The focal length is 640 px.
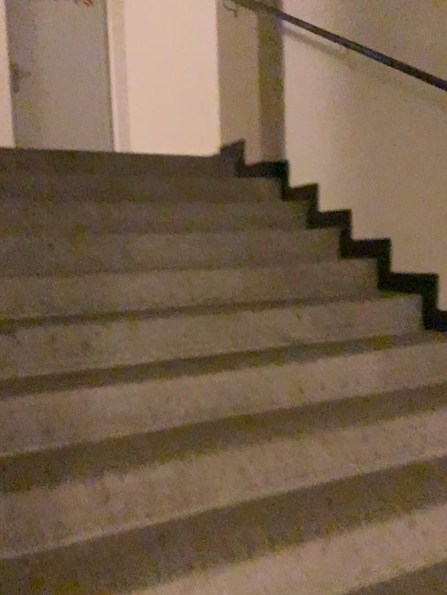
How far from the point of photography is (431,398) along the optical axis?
7.49ft

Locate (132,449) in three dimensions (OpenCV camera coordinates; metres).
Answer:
(-0.26, 0.43, 1.82)

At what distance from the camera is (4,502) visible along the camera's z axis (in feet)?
5.05

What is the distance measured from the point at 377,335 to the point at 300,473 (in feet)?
3.01

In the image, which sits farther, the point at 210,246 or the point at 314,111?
the point at 314,111

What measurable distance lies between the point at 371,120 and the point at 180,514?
2.20 meters

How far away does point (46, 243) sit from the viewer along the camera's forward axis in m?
2.74

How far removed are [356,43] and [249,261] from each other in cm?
123

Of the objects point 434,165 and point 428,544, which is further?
point 434,165

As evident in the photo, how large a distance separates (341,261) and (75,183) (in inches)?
55.3

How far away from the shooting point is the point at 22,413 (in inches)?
72.6

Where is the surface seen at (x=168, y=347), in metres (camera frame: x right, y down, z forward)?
(-0.20, 0.18, 2.28)

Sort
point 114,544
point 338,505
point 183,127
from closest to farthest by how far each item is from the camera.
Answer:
point 114,544, point 338,505, point 183,127

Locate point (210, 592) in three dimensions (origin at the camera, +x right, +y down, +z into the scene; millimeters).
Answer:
(-30, 680, 1450)

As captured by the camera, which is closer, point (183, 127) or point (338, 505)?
point (338, 505)

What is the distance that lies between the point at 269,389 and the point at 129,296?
0.75 m

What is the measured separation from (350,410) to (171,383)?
2.04ft

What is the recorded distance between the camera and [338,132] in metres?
3.36

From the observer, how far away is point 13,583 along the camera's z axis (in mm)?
1415

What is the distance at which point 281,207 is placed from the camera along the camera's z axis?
3.62 metres

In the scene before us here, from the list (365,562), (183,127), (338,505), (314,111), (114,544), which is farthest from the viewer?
(183,127)

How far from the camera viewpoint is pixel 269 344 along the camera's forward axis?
94.7 inches

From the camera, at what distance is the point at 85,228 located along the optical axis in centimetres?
293
